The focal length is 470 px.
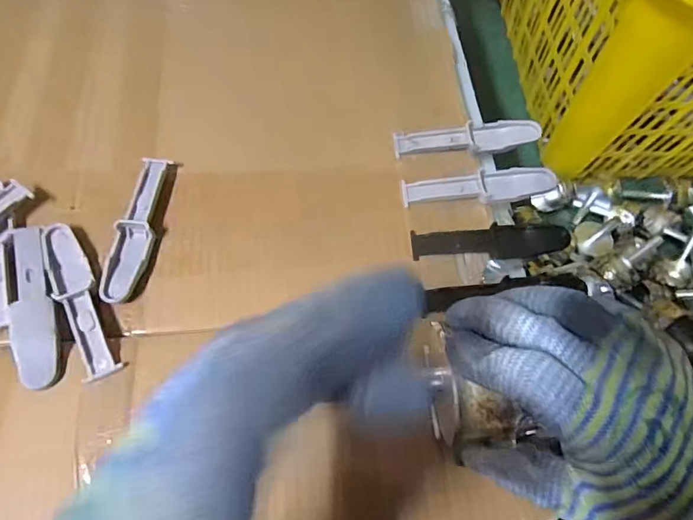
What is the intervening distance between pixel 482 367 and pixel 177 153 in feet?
0.850

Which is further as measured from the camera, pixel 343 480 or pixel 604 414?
pixel 343 480

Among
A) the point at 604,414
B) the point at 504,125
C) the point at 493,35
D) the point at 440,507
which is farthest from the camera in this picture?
the point at 493,35

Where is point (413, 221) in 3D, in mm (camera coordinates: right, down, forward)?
(46, -26, 322)

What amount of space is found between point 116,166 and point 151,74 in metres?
0.089

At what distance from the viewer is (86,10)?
0.399 metres

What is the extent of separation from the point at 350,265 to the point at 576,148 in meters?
0.605

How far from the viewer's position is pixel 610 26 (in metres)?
0.618

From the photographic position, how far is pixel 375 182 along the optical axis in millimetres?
335

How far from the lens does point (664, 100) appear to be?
64.3 centimetres

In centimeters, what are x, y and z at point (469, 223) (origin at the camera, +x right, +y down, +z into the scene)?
(8.4, -2.5, 32.1)

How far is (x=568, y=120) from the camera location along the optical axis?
734mm

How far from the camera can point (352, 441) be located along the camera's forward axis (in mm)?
261

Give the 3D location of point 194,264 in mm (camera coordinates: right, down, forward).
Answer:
(-99, 3, 304)

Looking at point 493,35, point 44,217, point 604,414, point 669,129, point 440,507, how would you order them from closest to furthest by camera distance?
point 604,414 < point 440,507 < point 44,217 < point 669,129 < point 493,35

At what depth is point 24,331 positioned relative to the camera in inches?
10.44

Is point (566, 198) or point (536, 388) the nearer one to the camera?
point (536, 388)

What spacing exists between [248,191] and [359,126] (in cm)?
9.7

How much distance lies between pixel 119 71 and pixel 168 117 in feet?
0.208

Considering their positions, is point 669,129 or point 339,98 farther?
point 669,129

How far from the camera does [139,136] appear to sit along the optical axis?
0.342 meters

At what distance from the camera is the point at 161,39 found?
38.4cm

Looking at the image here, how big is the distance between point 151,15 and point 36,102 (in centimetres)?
12.0
